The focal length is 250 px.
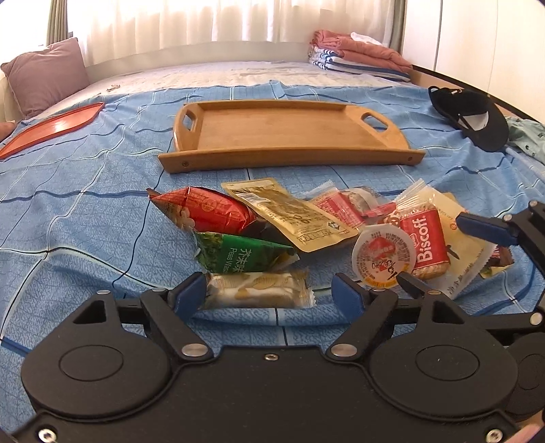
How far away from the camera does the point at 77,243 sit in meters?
0.176

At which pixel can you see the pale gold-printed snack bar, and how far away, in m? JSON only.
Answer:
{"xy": [257, 292], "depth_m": 0.153}

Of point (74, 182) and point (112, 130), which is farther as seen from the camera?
point (112, 130)

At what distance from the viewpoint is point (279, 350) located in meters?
0.061

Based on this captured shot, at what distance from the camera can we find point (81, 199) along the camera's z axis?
0.780ft

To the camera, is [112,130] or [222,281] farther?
[112,130]

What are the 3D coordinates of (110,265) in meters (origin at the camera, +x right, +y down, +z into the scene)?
(-0.128, 0.040, 0.169)

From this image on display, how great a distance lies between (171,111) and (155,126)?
0.351 ft

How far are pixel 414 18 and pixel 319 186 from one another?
1684 millimetres

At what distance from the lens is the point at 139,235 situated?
0.665 ft

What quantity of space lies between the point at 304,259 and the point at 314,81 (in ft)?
2.998

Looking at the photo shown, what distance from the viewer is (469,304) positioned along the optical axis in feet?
0.501

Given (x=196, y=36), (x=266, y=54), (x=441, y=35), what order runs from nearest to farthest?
(x=441, y=35)
(x=196, y=36)
(x=266, y=54)

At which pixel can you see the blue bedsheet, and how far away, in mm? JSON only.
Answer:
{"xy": [75, 218], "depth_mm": 212}

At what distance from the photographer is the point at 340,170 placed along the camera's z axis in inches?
12.55

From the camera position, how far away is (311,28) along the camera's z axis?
1.370 m

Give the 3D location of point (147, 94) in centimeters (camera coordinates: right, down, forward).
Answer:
(-35.9, -34.9, 61.3)

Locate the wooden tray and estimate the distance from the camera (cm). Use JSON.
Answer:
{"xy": [290, 131], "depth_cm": 39.8}

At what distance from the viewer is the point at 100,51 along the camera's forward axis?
3.700 ft

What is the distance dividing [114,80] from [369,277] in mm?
1573
